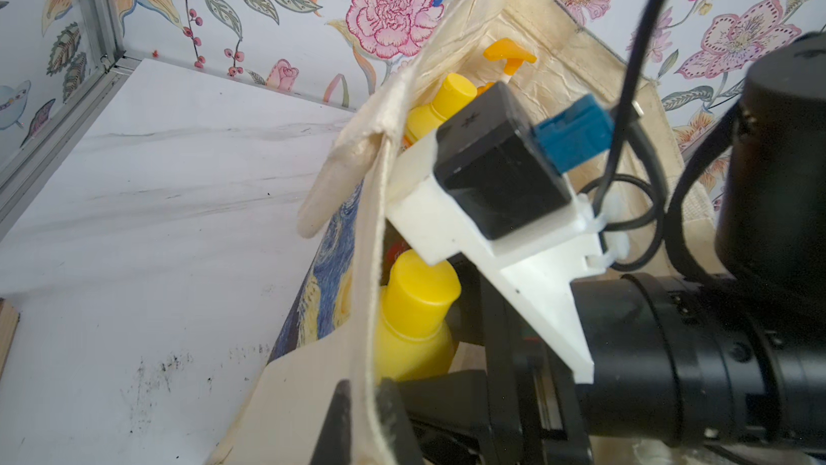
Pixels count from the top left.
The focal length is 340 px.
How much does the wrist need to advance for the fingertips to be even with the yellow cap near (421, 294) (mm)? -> 36mm
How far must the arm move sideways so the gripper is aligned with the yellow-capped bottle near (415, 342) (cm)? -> Right: 1.9cm
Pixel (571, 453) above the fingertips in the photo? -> No
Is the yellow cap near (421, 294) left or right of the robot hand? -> Right
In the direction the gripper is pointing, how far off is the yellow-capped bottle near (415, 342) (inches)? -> 1.4in
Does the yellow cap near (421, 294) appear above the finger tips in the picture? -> Yes
